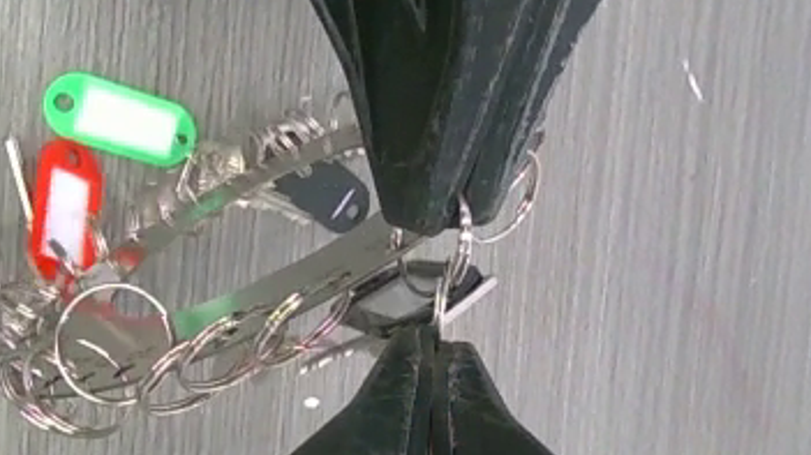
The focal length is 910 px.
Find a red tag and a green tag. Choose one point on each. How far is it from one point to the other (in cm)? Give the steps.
Red tag: pixel (65, 183), depth ≈ 28.5 cm
Green tag: pixel (102, 114), depth ≈ 28.8 cm
Offset in the image plane ≈ 2.5 cm
Depth offset = 28.8 - 28.5 = 0.3 cm
Total distance = √(offset in the image plane² + depth offset²) = √(2.5² + 0.3²) = 2.5 cm
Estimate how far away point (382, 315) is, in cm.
15.8
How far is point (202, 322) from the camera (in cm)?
16.8
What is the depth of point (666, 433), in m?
0.45
